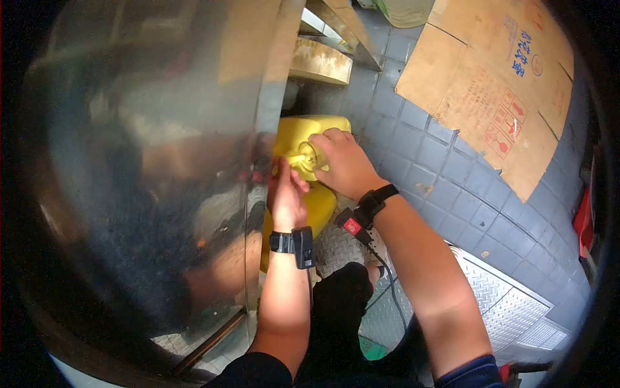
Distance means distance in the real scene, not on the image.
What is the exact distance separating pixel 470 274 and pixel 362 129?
0.72 metres

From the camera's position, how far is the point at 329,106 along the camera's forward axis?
646 mm

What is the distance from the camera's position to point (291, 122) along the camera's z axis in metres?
0.46

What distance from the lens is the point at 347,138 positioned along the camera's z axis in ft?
1.16

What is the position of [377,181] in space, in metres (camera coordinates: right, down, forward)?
(0.122, -0.014, 0.320)

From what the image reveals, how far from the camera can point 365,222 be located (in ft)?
1.01

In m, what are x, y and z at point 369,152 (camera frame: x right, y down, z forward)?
(0.222, -0.127, 0.641)

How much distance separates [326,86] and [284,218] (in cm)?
51.1

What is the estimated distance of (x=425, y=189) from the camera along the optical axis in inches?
22.71

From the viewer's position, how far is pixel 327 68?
1.242 feet

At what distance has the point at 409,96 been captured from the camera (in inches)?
19.73

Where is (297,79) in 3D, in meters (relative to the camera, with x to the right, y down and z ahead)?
(-0.025, -0.415, 0.664)

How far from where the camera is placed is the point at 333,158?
32.8 cm

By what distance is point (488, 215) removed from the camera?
0.46m
